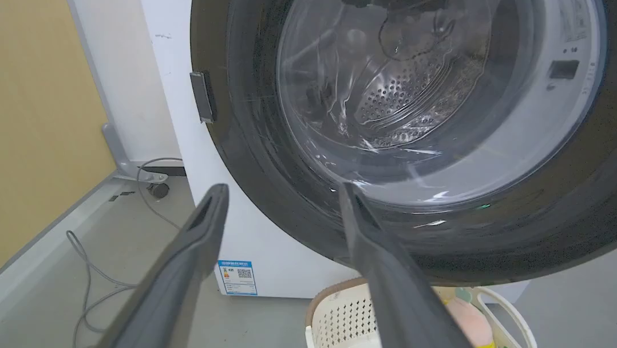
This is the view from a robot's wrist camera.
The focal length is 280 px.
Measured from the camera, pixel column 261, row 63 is 13 inches away.
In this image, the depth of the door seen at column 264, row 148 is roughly 15 inches.
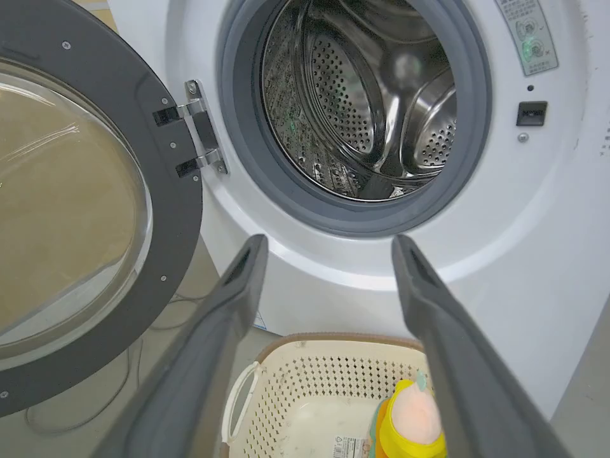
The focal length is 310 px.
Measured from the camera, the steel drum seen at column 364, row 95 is 27 inches away.
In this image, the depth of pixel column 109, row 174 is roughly 15 inches.
